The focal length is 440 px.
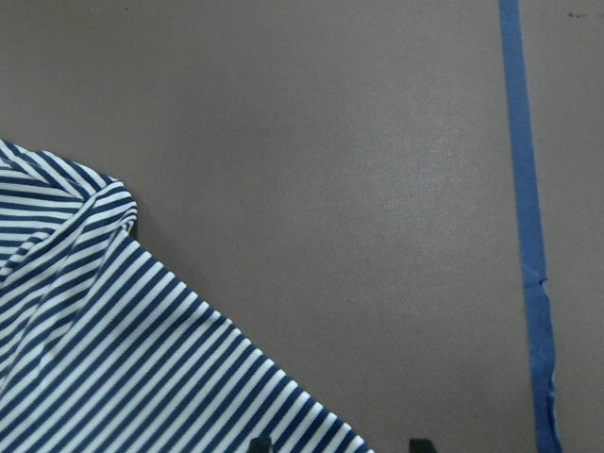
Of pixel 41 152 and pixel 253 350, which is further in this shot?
pixel 41 152

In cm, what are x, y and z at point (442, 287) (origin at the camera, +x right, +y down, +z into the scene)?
(5.9, 2.6, 18.4)

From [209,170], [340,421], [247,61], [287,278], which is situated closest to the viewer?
[340,421]

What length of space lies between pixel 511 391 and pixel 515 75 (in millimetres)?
153

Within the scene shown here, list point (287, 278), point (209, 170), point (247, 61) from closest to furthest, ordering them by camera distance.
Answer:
1. point (287, 278)
2. point (209, 170)
3. point (247, 61)

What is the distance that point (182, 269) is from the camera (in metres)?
0.20

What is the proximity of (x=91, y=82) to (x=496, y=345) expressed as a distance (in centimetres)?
23.9

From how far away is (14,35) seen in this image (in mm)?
254

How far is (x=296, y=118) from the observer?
0.22m

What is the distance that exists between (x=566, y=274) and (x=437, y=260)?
0.175 feet

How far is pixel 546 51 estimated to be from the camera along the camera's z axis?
226mm

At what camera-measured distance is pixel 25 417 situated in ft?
0.55

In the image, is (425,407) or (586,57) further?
(586,57)

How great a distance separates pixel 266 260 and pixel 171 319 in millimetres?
47

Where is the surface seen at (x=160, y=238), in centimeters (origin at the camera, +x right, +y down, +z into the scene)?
(-6.6, 0.6, 20.2)

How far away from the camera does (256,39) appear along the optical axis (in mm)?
241

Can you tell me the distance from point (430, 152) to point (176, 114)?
13.0 centimetres

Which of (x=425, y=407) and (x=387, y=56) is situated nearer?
(x=425, y=407)

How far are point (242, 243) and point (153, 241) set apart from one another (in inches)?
1.64

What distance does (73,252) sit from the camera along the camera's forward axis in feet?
0.62

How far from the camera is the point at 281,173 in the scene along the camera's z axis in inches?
8.24

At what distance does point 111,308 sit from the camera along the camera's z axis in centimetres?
17.9

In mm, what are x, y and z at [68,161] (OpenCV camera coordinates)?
(-115, -31, 213)
